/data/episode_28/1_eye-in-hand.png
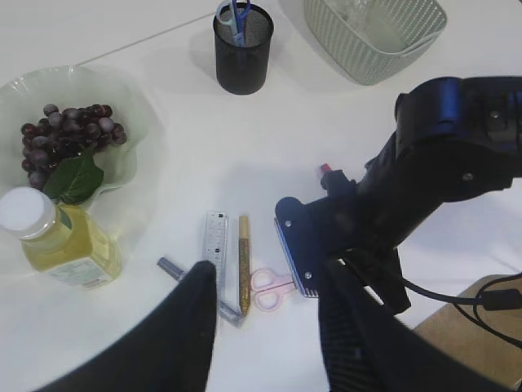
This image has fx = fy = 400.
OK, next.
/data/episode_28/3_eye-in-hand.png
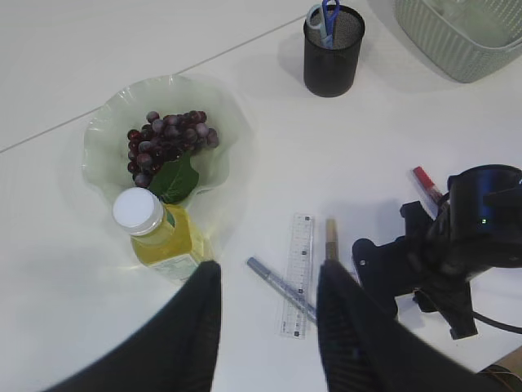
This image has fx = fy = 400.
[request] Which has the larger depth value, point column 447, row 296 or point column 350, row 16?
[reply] Point column 350, row 16 is further away.
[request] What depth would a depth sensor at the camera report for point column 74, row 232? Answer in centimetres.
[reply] Somewhere near 56.7 centimeters.
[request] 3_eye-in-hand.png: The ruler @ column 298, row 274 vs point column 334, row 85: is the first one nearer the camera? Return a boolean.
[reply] True
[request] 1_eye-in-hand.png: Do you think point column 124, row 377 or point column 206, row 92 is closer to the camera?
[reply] Pretty sure it's point column 124, row 377.
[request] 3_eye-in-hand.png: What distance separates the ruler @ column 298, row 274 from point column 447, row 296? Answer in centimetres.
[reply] ~18.9 centimeters
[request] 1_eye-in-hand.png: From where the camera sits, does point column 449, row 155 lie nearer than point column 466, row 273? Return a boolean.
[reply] True
